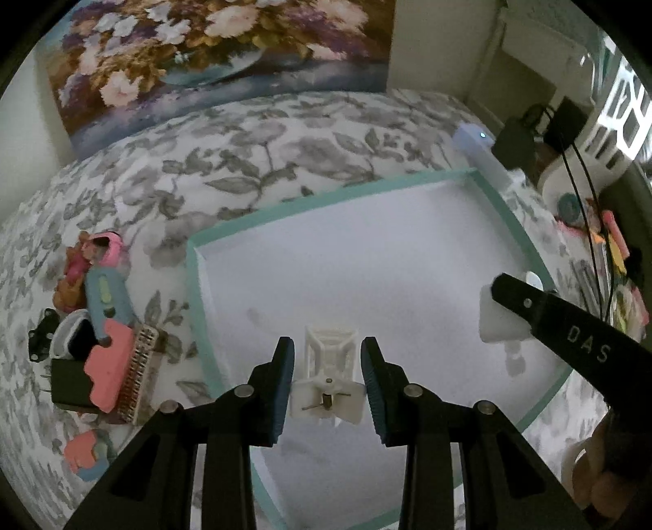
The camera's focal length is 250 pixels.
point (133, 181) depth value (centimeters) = 23.0
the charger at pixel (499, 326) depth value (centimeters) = 12.4
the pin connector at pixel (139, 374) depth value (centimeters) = 13.7
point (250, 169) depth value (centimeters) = 23.5
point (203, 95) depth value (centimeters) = 27.8
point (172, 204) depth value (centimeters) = 21.3
